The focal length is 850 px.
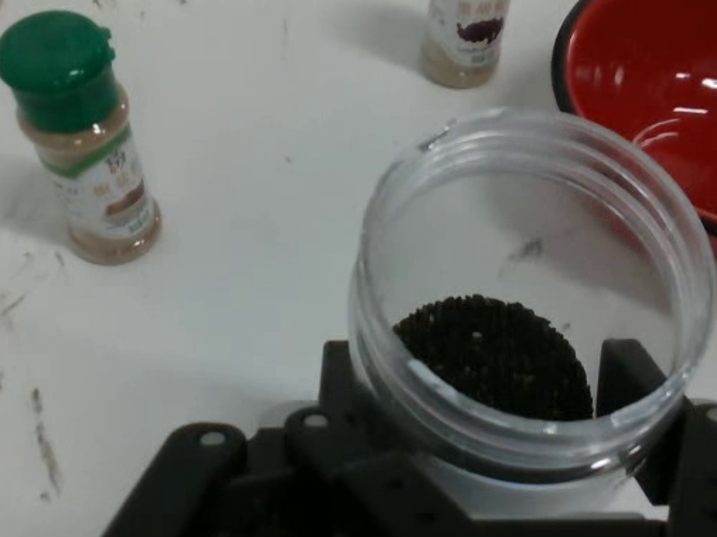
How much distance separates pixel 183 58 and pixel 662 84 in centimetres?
22.6

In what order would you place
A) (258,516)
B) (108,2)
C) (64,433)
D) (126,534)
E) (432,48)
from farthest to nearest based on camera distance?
1. (108,2)
2. (432,48)
3. (64,433)
4. (258,516)
5. (126,534)

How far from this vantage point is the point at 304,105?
15.94 inches

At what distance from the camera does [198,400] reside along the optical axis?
1.050 ft

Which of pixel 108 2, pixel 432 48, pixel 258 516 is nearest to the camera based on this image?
pixel 258 516

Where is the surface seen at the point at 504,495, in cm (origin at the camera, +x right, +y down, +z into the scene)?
(2.6, 4.1, 15.3)

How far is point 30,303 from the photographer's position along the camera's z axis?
0.342 m

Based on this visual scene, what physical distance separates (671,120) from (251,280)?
0.204m

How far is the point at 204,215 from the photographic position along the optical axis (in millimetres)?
368

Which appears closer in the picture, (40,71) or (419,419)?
(419,419)

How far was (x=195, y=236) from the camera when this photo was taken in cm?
36.2

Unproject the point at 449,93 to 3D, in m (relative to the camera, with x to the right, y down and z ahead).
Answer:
(0.043, -0.083, 0.410)

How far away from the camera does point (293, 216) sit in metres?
0.369

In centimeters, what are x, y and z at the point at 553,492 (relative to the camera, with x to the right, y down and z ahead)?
(3.4, 4.0, 15.2)

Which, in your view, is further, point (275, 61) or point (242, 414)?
point (275, 61)

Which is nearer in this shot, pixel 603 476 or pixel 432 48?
pixel 603 476

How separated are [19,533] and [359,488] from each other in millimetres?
219

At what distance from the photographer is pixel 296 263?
1.165ft

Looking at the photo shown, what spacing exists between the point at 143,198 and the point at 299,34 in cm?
14.1

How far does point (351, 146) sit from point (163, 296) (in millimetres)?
111

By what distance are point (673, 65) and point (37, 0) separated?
31.4cm

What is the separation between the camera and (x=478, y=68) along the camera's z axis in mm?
404

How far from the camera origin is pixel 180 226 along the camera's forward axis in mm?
365
